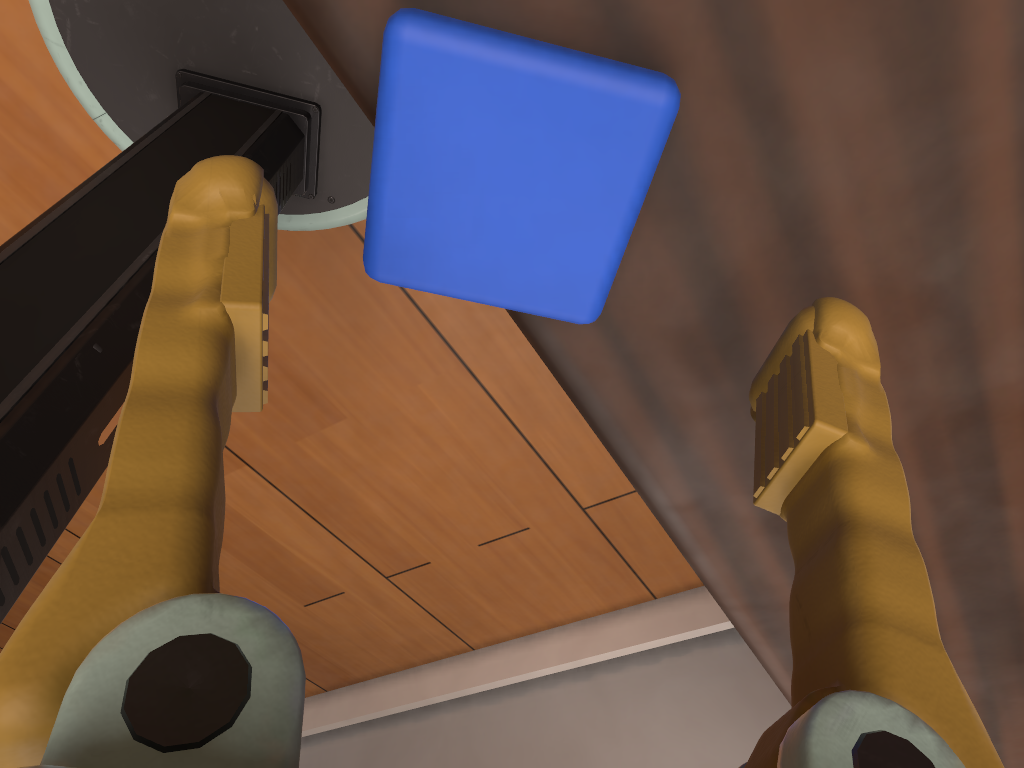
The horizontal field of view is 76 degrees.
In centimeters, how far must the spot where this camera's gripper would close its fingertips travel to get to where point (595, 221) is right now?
2.4

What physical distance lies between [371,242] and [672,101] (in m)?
0.071

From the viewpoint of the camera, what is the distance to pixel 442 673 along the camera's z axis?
1.765 metres

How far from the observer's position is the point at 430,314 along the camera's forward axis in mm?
1070

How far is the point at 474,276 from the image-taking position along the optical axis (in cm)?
15.5

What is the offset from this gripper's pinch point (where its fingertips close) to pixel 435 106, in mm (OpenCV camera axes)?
(-20, -36, -4)

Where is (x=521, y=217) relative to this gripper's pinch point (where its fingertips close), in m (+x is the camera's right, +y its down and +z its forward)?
(-0.003, -0.018, 0.010)

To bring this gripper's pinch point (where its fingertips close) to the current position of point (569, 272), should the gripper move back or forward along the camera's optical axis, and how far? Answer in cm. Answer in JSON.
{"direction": "forward", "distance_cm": 1.9}

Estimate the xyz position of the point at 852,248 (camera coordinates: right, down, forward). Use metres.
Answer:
(0.083, -0.033, 0.160)

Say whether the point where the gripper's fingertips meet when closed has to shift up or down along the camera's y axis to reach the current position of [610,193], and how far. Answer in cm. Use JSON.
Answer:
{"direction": "up", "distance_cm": 2.2}

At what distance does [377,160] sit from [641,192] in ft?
0.185

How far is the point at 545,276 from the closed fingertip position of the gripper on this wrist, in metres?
0.021

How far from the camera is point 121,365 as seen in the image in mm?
378

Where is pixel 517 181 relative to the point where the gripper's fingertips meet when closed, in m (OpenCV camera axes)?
(-0.004, -0.024, 0.005)

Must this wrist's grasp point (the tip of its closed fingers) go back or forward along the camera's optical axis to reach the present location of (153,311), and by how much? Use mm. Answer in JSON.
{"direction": "back", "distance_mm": 46}

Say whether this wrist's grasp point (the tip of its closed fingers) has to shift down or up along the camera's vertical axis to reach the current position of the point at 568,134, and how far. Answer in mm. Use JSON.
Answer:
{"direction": "up", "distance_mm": 31}

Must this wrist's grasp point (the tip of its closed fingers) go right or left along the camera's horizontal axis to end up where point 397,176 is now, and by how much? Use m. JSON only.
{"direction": "left", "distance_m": 0.029}

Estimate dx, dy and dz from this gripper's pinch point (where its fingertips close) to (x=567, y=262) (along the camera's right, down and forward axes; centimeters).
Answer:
(0.8, -0.9, 1.7)

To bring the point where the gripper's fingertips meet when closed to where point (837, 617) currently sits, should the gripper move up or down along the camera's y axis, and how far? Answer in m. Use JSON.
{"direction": "down", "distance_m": 0.049}

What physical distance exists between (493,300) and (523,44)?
0.056m
